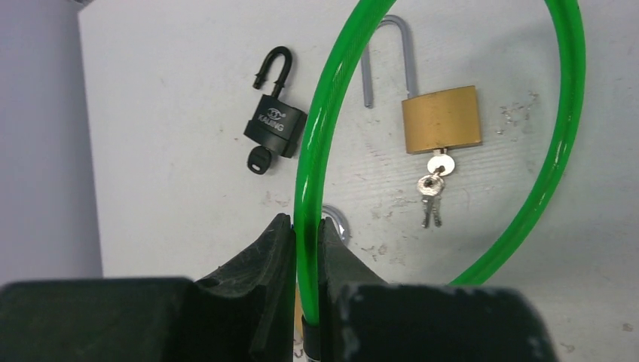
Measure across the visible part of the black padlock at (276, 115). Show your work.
Physical span ≈ 12.4 cm
Edge pixels: (267, 169), (289, 51)
Span in the image = √((289 - 267)² + (169 - 51)²) = 120 px
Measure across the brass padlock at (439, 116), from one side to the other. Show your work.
Physical span ≈ 4.5 cm
Edge pixels: (436, 92), (445, 148)
Span in the image = √((445 - 436)² + (148 - 92)²) = 57 px
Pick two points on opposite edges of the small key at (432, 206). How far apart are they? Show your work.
Physical span ≈ 4.3 cm
Edge pixels: (429, 174), (435, 226)
Span in the image = √((435 - 429)² + (226 - 174)²) = 52 px
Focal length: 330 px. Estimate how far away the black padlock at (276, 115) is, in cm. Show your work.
Depth = focal length × physical span / span in the image = 330 × 12.4 / 120 = 34.1 cm
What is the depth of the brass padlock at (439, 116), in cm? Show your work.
Depth = focal length × physical span / span in the image = 330 × 4.5 / 57 = 26.1 cm
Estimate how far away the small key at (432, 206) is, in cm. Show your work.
Depth = focal length × physical span / span in the image = 330 × 4.3 / 52 = 27.3 cm
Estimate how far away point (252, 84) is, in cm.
36.9
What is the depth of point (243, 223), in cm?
37.3
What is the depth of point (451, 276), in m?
0.266
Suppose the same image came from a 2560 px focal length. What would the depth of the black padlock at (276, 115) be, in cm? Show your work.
Depth = focal length × physical span / span in the image = 2560 × 12.4 / 120 = 264.5 cm
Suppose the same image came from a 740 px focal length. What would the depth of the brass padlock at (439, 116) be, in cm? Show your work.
Depth = focal length × physical span / span in the image = 740 × 4.5 / 57 = 58.4 cm
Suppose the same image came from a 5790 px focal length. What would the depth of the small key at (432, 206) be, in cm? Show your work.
Depth = focal length × physical span / span in the image = 5790 × 4.3 / 52 = 478.8 cm
